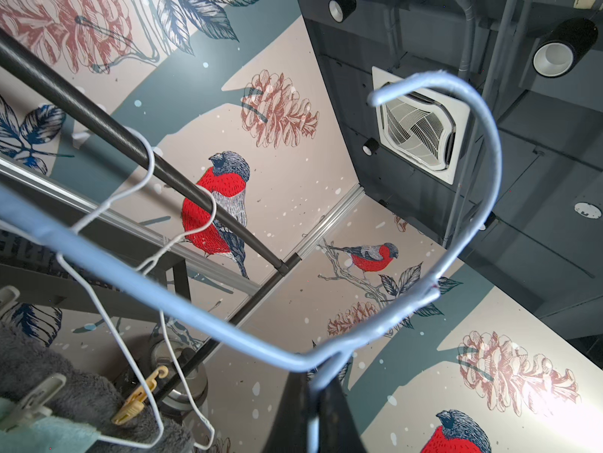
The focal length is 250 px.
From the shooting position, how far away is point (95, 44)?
1.197 feet

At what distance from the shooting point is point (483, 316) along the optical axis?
2.115ft

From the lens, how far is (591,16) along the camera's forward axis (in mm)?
1128

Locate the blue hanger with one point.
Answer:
[496, 156]

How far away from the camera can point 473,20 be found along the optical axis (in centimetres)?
141.9

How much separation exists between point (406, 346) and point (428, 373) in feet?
0.247

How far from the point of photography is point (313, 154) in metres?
0.752

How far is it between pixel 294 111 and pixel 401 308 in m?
0.617

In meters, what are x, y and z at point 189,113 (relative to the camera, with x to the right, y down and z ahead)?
(-0.214, -0.204, 0.494)

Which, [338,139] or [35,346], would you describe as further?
[338,139]

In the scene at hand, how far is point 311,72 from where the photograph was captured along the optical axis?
0.602 meters

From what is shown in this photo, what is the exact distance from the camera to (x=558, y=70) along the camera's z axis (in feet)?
3.649

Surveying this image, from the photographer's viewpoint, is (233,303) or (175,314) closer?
(175,314)

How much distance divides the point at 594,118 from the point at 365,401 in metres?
2.658

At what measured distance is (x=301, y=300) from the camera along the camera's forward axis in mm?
888

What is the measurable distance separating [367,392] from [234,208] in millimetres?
587

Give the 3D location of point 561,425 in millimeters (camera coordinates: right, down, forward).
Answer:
(563, 402, 536)

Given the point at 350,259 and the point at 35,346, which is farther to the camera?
the point at 350,259
